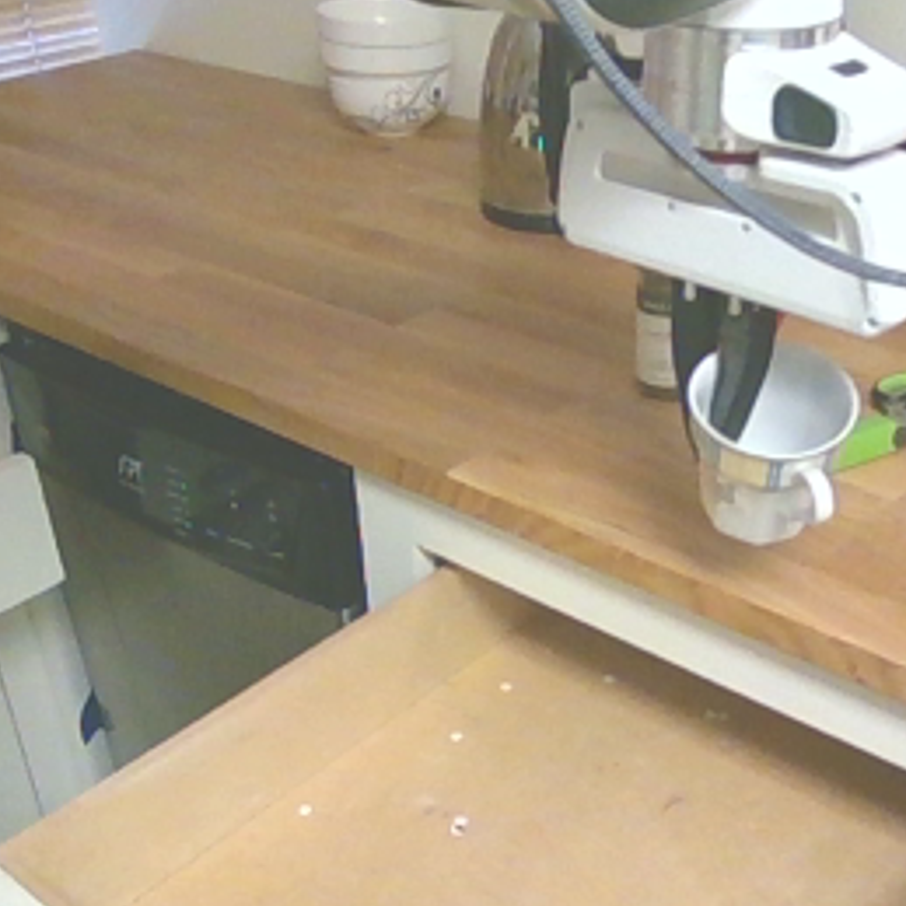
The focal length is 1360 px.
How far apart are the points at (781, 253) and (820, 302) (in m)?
0.03
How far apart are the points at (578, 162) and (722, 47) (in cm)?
12.7
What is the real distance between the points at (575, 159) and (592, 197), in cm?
2.1
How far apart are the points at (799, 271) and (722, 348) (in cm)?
7.0
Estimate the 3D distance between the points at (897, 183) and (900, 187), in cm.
0.3
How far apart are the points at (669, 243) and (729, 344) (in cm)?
5.7
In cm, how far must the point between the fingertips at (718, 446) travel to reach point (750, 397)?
3.5
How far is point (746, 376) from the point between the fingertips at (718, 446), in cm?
5.0
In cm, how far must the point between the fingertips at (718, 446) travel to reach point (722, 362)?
5.4
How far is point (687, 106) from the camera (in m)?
0.59
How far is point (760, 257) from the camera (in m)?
0.62
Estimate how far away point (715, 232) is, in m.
0.64
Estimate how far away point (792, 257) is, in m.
0.61
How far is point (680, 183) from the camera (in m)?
0.65
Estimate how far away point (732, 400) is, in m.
0.68
